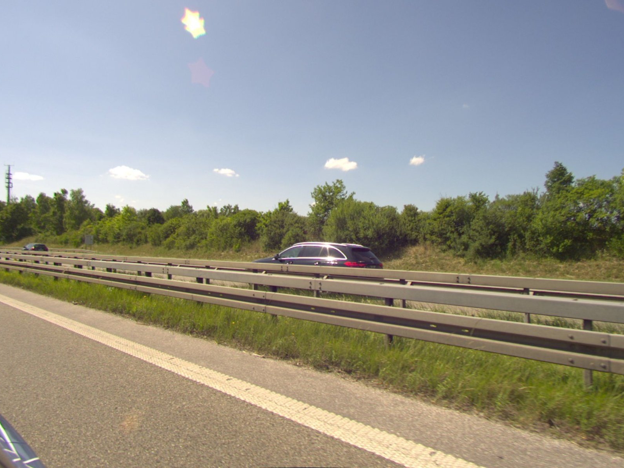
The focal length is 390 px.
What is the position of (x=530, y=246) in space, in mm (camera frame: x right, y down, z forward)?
(15646, 884, 27970)

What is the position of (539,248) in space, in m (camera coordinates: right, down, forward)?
(15.91, 0.96, 27.38)

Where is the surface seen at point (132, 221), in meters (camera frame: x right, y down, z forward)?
(-35.47, -2.44, 76.41)

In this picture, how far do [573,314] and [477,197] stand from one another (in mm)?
31092

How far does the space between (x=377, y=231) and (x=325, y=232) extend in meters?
5.71

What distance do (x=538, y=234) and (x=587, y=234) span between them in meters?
2.87

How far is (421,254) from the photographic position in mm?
33401

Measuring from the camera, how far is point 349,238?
36.1 metres

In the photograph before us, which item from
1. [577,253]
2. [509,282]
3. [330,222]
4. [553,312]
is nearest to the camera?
[553,312]

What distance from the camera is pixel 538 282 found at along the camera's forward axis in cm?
560

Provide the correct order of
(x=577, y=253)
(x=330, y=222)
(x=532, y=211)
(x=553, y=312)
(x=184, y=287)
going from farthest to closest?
(x=330, y=222) → (x=532, y=211) → (x=577, y=253) → (x=184, y=287) → (x=553, y=312)

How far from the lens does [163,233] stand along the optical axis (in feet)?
203

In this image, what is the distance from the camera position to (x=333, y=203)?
42.3 metres

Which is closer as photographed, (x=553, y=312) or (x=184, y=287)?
(x=553, y=312)

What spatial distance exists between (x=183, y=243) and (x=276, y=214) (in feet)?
60.8

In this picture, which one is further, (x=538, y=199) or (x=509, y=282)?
(x=538, y=199)

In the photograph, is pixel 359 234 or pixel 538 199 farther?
pixel 359 234

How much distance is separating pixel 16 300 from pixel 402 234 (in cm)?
3018

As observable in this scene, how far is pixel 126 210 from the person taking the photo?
248 feet

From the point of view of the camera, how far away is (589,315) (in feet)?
11.2

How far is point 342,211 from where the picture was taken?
38.1 m

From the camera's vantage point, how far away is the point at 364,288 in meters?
7.91

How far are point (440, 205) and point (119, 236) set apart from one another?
61.9 m
